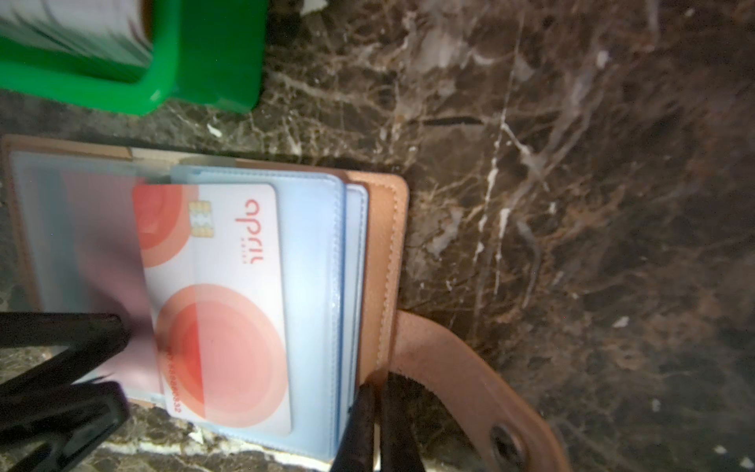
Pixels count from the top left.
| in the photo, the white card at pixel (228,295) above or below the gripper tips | above |
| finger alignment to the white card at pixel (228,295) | left 1.9 inches, up 1.4 inches |
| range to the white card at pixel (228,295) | 3.4 inches |
